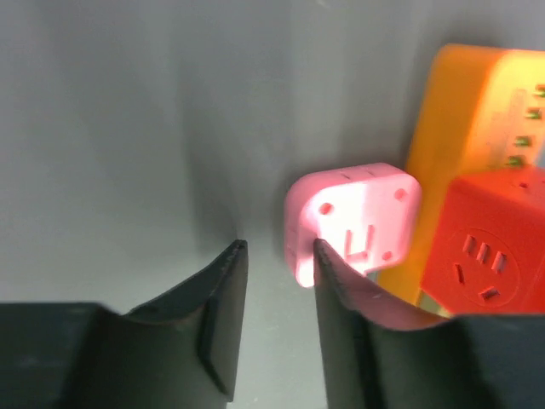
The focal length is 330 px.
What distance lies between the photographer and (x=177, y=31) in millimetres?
107

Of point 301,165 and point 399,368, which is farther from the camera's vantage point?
point 301,165

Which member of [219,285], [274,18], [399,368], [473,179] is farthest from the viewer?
[473,179]

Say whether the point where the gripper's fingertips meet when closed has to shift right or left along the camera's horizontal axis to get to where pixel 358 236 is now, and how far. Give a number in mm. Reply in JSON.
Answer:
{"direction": "right", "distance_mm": 37}

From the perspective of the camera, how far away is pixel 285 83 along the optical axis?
12.8cm

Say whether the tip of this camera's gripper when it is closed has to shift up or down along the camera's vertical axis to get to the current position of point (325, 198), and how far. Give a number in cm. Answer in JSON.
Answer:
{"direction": "up", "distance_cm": 2.2}

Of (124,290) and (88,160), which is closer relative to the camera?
(88,160)

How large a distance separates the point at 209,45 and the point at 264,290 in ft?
0.384

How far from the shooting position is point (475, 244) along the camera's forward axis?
13.4 cm

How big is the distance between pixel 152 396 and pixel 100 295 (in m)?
0.107

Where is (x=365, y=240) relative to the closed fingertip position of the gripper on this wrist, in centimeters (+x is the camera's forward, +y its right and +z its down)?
(1.0, 4.1, -0.2)

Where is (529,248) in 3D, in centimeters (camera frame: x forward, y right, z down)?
(11.4, 8.7, 1.5)

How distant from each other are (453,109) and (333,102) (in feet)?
0.172

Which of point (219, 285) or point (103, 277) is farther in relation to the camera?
point (103, 277)

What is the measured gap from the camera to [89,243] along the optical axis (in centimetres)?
12.9

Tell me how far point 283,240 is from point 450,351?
0.128m

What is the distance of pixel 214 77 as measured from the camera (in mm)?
118

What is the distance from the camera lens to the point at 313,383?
0.754 feet

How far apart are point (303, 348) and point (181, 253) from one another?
109 mm

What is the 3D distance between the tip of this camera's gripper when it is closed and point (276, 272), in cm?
2.6

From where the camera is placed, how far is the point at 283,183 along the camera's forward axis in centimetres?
14.8

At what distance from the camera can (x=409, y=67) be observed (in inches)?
5.63

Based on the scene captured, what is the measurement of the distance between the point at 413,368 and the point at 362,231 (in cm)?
11.3

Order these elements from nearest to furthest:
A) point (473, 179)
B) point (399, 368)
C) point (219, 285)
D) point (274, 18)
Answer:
point (399, 368) → point (219, 285) → point (274, 18) → point (473, 179)

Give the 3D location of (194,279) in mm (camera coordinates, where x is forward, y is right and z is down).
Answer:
(97, -24, 22)

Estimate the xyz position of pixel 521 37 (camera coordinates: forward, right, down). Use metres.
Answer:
(0.157, 0.117, -0.080)

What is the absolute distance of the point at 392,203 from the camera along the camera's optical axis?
153 mm
